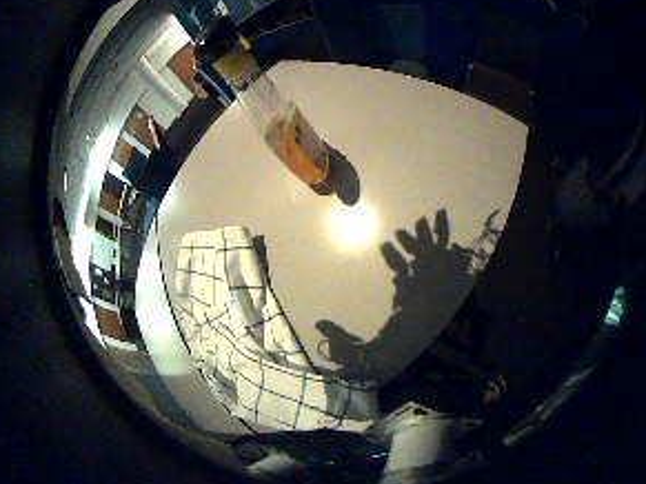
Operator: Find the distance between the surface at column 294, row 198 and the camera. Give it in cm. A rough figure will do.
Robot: 26 cm
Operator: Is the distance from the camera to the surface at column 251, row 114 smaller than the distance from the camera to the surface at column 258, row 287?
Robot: Yep
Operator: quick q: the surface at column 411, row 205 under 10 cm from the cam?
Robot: Nope
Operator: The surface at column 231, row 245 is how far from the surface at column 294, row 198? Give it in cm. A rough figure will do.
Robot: 12 cm
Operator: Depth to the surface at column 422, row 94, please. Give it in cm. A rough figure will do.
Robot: 18 cm
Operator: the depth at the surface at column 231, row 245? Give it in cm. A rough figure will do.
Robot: 24 cm
